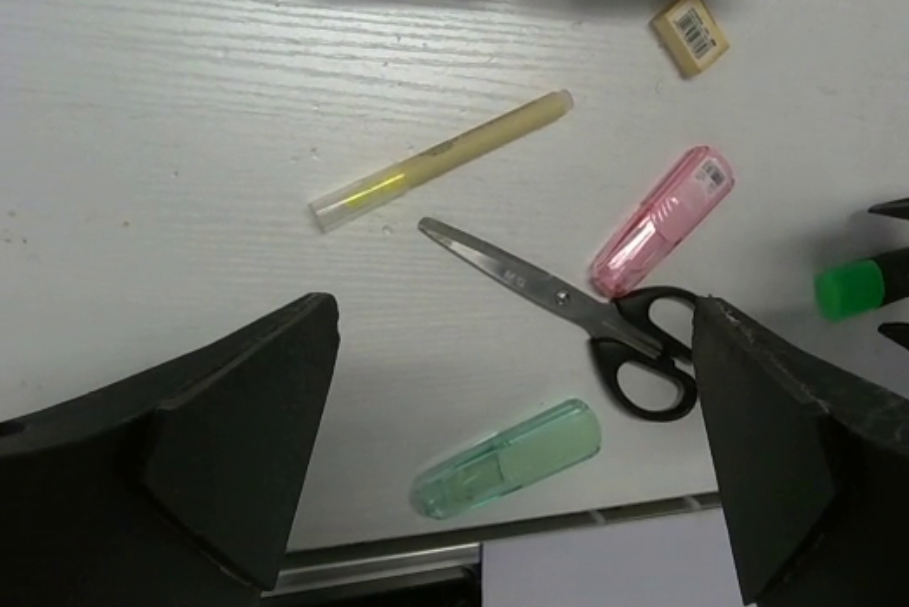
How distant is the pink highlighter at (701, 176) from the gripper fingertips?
About 196 millimetres straight-line.
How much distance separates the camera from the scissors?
320 millimetres from the camera.
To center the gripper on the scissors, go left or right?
Right, as far as I can tell.
